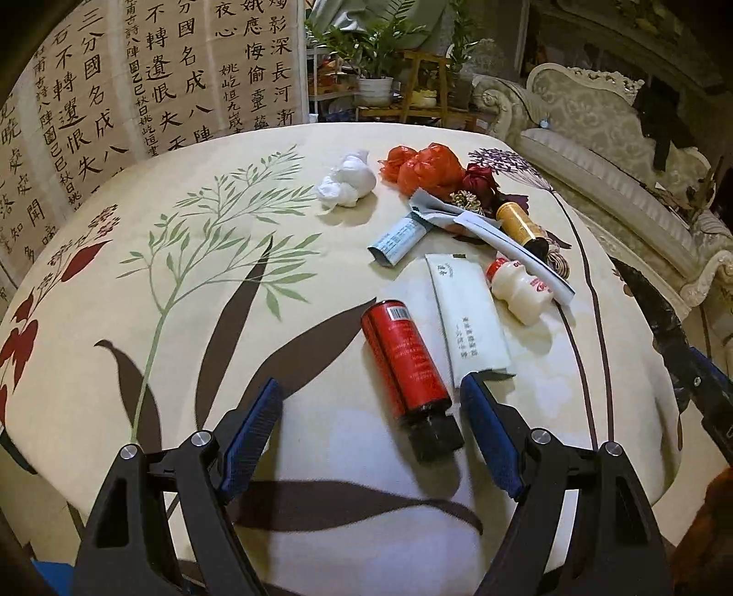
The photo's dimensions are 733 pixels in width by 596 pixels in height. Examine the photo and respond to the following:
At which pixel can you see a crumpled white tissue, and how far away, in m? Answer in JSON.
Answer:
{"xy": [346, 181], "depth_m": 0.199}

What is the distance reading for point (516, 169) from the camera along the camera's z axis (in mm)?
294

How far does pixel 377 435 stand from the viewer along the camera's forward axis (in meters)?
0.11

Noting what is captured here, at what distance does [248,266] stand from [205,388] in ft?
0.28

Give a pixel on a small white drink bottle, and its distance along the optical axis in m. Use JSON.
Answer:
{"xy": [520, 289], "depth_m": 0.140}

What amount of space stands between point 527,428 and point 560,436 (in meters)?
0.06

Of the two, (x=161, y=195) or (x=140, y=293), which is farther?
(x=161, y=195)

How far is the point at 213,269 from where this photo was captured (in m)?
0.17

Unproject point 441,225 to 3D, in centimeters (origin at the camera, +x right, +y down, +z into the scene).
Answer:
(5.0, -5.7, 18.5)

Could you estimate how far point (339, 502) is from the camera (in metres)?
0.09

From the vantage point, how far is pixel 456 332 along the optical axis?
13.5 cm

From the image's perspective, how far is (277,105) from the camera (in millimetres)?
786

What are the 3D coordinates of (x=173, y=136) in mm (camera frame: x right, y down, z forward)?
(-619, -540, 597)

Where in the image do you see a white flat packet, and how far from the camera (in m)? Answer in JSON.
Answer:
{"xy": [472, 317], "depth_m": 0.140}

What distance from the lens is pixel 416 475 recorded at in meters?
0.10

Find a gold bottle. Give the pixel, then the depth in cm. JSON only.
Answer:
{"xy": [520, 223], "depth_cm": 18.0}

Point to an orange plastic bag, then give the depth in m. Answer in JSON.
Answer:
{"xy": [424, 170], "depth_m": 0.200}

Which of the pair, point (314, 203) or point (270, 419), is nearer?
point (270, 419)

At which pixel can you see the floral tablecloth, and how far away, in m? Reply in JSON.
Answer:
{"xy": [183, 321], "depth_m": 0.142}

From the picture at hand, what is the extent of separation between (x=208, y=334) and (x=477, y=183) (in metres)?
0.23

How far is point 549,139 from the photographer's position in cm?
108.5

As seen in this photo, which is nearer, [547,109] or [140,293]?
[140,293]

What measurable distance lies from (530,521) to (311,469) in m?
0.09
